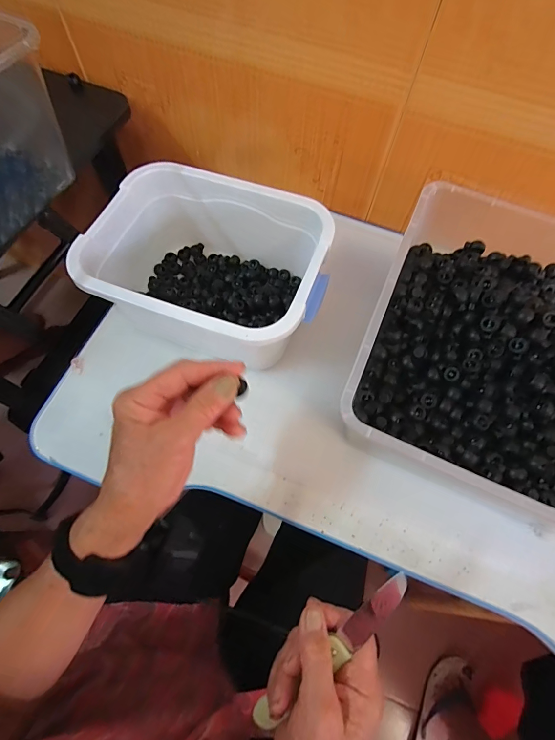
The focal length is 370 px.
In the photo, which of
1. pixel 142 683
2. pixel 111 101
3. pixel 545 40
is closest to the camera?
pixel 545 40

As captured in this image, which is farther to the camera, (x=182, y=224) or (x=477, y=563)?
(x=182, y=224)

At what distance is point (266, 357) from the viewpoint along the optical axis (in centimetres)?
45.3

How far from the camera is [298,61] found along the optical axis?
411mm

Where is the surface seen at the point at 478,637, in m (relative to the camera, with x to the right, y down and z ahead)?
(0.530, 0.704, 1.000)

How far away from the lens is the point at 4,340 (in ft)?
3.313

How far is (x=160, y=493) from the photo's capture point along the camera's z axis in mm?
254

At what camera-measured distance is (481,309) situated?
0.346 m

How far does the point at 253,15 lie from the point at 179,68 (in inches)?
5.22

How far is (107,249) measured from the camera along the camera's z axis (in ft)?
1.372

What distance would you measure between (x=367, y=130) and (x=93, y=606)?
56.8 centimetres

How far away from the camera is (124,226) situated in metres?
0.428

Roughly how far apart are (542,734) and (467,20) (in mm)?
1092

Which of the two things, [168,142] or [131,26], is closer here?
[131,26]

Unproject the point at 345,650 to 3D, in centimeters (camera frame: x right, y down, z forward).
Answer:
(5.1, 21.1, 28.6)

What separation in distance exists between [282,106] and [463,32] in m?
0.213

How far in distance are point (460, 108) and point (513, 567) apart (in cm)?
49.3

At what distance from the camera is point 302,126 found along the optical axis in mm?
479

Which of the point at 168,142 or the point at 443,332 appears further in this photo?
the point at 168,142

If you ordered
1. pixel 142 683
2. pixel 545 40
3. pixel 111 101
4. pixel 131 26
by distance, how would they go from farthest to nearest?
pixel 111 101 > pixel 131 26 > pixel 142 683 > pixel 545 40

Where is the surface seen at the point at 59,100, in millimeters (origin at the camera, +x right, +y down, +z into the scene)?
(-309, -384, 513)

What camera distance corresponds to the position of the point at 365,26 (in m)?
0.361

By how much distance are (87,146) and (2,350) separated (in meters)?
0.704
